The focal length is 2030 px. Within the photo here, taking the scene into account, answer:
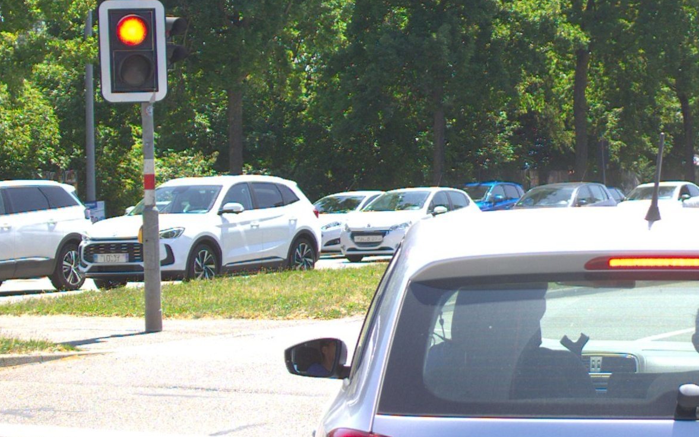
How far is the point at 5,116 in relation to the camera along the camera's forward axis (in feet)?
151

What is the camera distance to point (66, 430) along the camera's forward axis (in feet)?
41.4

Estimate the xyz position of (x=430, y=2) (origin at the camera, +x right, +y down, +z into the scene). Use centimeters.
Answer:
(223, -593, 5622)

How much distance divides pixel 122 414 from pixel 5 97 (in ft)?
109

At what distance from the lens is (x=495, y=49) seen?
185 feet

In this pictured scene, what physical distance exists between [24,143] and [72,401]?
33.7 m

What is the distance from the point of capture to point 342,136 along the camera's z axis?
61243 millimetres

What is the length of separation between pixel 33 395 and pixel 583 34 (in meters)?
42.4

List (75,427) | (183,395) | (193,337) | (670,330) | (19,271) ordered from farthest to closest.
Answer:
(19,271)
(193,337)
(183,395)
(75,427)
(670,330)

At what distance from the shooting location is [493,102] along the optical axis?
6795 cm

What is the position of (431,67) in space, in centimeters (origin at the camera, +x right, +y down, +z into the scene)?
(214, -390, 5299)

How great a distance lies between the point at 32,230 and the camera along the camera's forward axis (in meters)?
29.3

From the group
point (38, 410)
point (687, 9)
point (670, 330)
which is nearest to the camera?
point (670, 330)

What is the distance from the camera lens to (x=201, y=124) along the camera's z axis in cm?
4831

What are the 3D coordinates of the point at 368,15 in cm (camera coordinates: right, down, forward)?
(44, -464, 4679)

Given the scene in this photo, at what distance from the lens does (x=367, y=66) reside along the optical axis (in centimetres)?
5545

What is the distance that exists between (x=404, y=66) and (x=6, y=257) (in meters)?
25.0

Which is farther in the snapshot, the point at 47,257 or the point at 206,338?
the point at 47,257

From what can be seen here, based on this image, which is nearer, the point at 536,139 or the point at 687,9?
the point at 687,9

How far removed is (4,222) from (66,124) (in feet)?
67.8

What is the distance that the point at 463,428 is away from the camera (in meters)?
4.06

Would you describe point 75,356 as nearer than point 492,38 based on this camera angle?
Yes

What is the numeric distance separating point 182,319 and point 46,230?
794 centimetres
